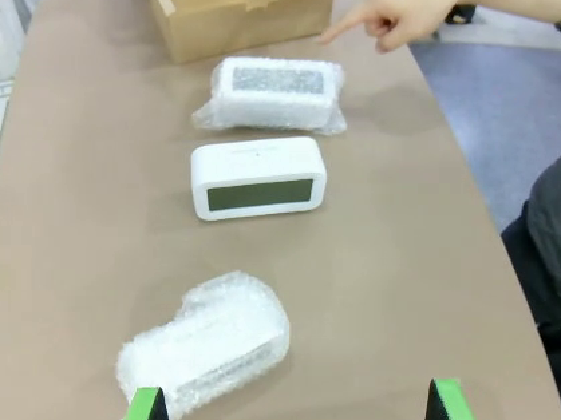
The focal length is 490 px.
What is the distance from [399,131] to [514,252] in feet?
1.027

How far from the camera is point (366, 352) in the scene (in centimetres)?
45.4

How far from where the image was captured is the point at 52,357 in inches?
17.00

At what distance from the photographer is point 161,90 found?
0.635m

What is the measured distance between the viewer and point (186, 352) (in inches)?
14.41

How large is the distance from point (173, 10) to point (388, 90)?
31.1 cm

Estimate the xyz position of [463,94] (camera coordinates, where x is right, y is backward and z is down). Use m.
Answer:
(0.792, -1.995, -0.518)

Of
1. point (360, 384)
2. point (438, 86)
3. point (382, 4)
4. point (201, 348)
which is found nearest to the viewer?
point (201, 348)

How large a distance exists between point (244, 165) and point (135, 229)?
0.466ft

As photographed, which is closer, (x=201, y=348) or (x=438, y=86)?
(x=201, y=348)

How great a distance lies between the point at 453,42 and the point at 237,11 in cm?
190.1

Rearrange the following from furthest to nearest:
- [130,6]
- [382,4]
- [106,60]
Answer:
[130,6] > [106,60] > [382,4]

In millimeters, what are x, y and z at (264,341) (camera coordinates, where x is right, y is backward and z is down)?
(-13, -378, 104)

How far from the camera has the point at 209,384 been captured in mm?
363

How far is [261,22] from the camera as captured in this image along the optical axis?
2.149 feet

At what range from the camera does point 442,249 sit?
52.2 centimetres

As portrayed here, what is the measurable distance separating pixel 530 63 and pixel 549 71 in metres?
0.110

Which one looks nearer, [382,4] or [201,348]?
[201,348]

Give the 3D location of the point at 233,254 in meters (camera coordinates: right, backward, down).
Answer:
(-0.049, -0.505, 0.046)

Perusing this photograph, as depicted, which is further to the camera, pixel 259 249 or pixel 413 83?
pixel 413 83

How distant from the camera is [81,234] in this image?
0.509 metres

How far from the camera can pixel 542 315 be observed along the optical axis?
68.9 centimetres

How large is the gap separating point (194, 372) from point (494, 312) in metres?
0.323
